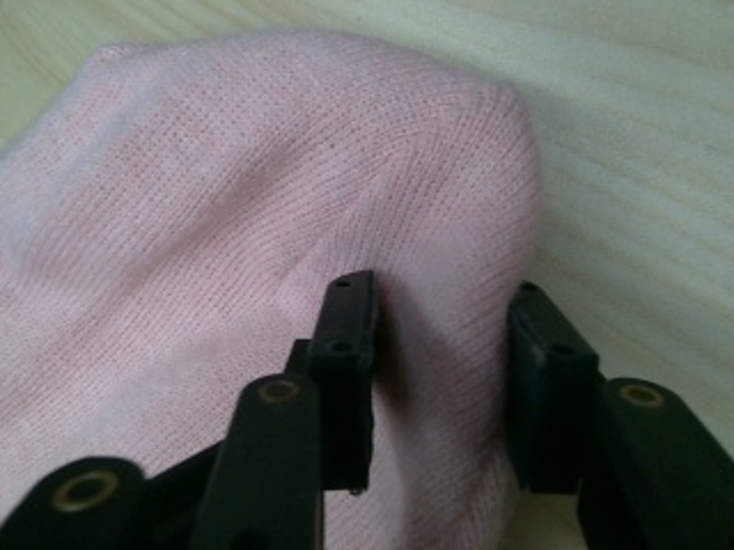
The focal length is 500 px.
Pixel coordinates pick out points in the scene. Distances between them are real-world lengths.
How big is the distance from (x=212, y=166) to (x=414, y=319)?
0.167 feet

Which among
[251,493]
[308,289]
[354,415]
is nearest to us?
[251,493]

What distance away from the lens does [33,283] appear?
0.12 metres

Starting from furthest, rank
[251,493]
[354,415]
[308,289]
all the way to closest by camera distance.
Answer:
[308,289] → [354,415] → [251,493]

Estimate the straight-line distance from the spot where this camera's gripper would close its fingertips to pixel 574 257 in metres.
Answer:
0.04

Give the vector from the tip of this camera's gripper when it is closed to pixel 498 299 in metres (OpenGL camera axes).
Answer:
(0.011, 0.004, 0.027)

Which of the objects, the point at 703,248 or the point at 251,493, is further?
the point at 703,248

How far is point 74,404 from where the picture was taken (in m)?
0.13

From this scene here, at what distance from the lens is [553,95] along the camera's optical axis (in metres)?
0.12

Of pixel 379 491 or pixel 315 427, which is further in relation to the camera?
pixel 379 491

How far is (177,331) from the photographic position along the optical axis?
0.393 ft

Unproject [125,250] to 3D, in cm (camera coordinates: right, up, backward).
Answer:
(-5.1, 0.5, -10.7)

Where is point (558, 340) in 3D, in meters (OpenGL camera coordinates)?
(0.028, -0.010, -0.073)

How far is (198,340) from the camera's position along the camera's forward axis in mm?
118

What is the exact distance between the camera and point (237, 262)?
11.1 centimetres

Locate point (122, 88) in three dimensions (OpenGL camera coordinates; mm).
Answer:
(-55, 42, -114)

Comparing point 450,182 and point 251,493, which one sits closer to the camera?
point 251,493

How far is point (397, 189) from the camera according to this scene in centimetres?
9.1

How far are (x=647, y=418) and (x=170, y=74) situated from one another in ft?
0.37

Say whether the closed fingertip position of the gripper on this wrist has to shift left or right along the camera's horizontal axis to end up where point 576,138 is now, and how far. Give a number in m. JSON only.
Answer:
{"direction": "right", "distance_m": 0.037}

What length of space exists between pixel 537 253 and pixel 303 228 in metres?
0.06

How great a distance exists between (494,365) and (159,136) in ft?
0.28

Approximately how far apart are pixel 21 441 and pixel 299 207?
0.342ft

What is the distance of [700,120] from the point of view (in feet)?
0.35

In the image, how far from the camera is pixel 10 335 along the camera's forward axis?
12.9 centimetres

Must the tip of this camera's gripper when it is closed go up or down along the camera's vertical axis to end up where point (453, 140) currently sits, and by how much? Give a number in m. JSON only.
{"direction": "up", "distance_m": 0.032}
